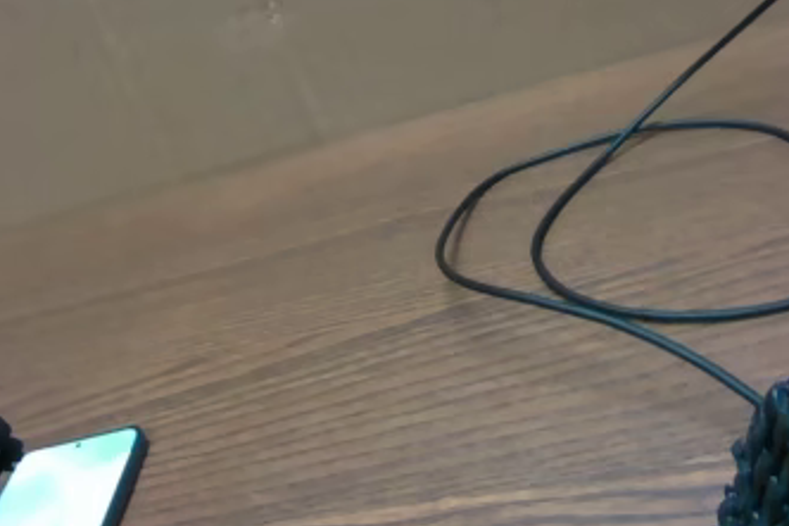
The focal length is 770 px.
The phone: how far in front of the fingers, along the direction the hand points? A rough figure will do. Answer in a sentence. Measured along the approach axis, the fingertips are short of the phone by 0.19 meters.
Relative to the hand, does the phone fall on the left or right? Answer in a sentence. To reach the phone, the hand has to go left.
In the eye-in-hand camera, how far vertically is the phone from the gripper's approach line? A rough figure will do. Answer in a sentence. On the wrist cam picture, the phone is away from where the fingers aim, vertically, by 0.24 meters down.
